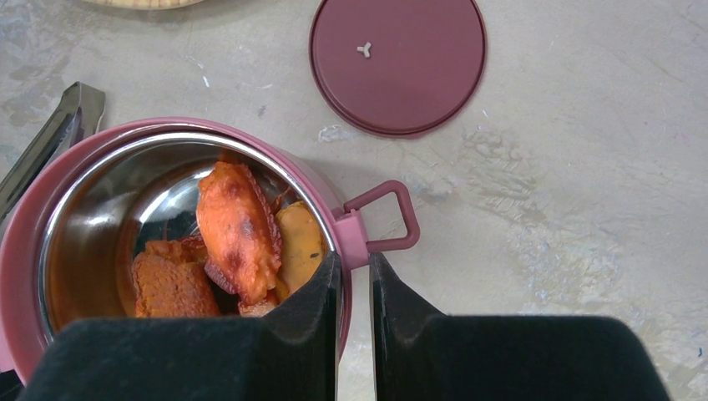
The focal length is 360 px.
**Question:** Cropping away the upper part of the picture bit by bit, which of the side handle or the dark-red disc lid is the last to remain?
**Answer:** The side handle.

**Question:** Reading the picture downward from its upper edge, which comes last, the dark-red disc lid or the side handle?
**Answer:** The side handle.

